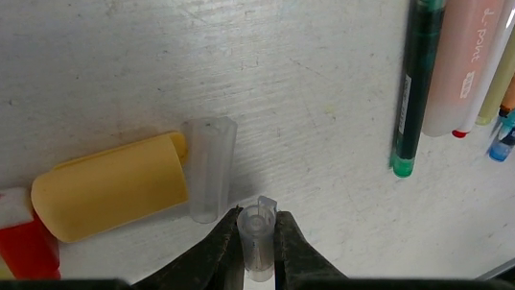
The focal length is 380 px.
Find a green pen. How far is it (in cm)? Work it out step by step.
Pixel: (419, 40)
Opposite edges: (406, 56), (434, 61)
Size in pixels = √((434 − 406)² + (61 − 56)²) = 28 px
Physical size ≈ 1.0 cm
Distance from the camera = focal length × physical size ÷ size in pixels = 380 × 1.0 ÷ 28 = 13.6 cm
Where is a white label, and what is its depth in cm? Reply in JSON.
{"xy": [409, 81], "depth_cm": 14.9}
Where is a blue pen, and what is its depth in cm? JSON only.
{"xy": [513, 129], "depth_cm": 21.2}
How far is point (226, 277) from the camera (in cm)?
9.2
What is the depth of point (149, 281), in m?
0.08
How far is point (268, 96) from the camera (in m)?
0.13
